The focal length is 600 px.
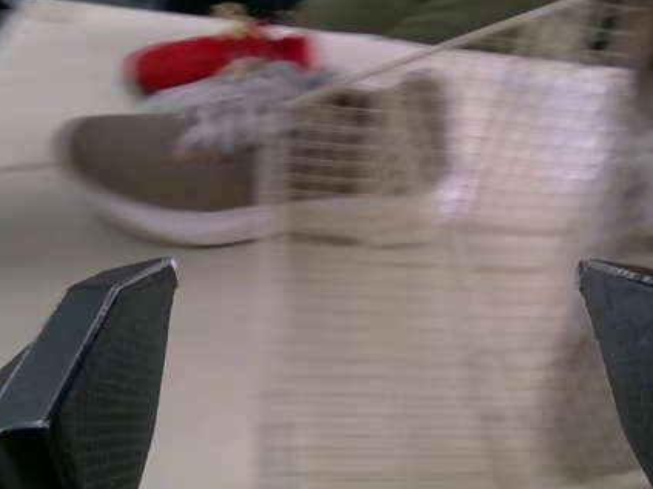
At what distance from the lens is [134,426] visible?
78mm

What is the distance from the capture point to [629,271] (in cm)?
8.9

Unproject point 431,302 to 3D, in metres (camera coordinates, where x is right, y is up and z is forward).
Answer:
(0.063, -0.035, 0.358)

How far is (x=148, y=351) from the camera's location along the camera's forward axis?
85mm

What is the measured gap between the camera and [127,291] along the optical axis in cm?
7.9

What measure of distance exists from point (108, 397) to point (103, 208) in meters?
0.306

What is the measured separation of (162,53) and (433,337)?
0.319 metres

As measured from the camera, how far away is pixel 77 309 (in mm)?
73

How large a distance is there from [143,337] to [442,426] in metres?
0.241

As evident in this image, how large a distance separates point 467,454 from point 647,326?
22.3cm

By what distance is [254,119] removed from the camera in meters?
0.396

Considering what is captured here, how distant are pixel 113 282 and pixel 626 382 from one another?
7.5 cm

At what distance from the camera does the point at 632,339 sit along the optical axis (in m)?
0.085

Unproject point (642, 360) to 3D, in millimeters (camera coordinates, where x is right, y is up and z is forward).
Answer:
(44, -16, 82)

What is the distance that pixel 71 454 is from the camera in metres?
0.061

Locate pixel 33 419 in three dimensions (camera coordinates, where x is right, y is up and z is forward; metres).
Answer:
(-0.029, -0.017, 0.058)

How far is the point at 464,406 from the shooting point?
12.04 inches
